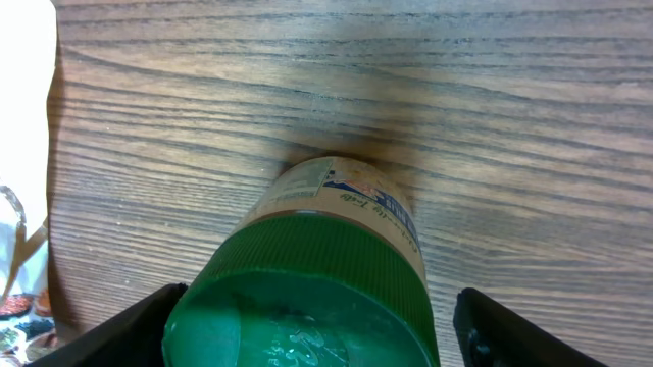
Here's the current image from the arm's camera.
> How far should the hand move laterally to line up with the green lid, in centimeters?
left 0.4 centimetres
> How far is the green lid from me, looking through this camera?
(1) 2.9 centimetres
(2) 4.5 centimetres
(3) 6.8 centimetres
(3) 6.8 centimetres
